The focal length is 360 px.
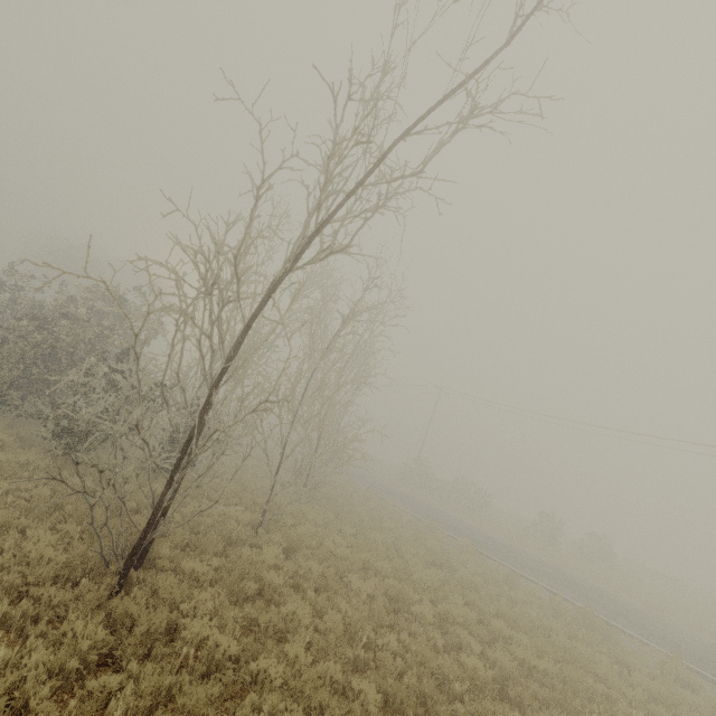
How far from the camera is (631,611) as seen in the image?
1672 cm

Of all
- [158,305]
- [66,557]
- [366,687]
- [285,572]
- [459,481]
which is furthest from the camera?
[158,305]

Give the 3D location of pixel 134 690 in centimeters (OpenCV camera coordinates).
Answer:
(-284, 424, 456)

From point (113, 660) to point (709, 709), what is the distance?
1365 cm

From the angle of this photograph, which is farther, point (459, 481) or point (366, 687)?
point (459, 481)

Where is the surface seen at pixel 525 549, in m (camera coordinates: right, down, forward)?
(11.69, 13.42, 25.03)

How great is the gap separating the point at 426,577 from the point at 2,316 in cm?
2089

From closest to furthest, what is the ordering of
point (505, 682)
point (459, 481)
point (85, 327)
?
point (505, 682) → point (85, 327) → point (459, 481)

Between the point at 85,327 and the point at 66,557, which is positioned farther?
the point at 85,327

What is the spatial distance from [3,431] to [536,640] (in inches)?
647

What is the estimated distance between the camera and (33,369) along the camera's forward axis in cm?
1290

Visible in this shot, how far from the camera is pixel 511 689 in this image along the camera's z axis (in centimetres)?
723

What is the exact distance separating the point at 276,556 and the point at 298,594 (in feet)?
7.19

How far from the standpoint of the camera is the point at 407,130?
6.04 metres

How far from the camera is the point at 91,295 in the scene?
1658 cm

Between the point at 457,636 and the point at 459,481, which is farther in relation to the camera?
the point at 459,481

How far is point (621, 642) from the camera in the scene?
38.7 feet

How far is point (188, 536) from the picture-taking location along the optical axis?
29.2 feet

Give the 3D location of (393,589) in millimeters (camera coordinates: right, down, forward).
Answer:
(914, 5989, 9281)

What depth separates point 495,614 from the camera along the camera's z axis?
36.0ft

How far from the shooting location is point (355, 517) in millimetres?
15938

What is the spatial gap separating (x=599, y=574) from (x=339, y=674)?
26589mm
